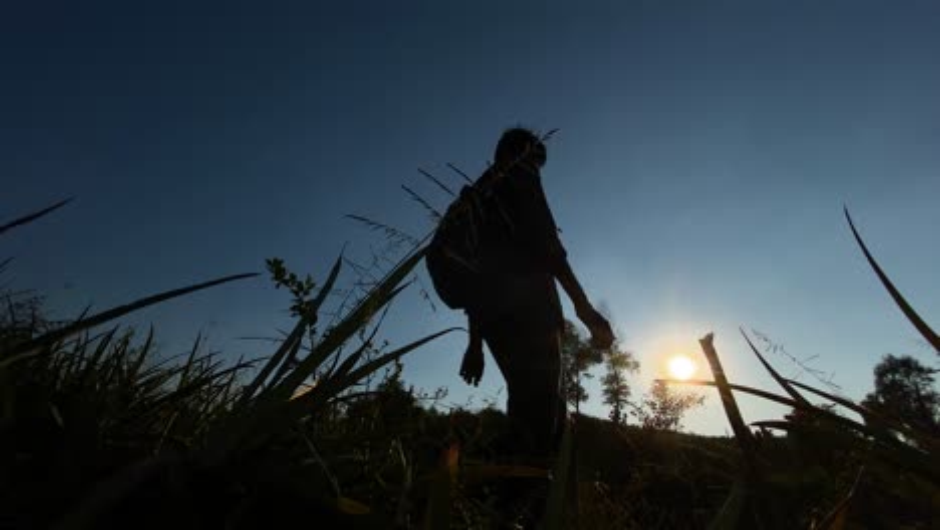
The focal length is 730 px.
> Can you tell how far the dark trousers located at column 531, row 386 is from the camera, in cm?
320.6 centimetres
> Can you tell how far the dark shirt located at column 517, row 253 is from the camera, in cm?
334.5 centimetres
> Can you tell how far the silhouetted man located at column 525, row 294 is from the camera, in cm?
327.7 centimetres
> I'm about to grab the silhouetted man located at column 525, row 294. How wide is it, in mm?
483 millimetres
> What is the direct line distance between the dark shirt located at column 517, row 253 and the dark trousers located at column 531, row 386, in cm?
59.9 centimetres
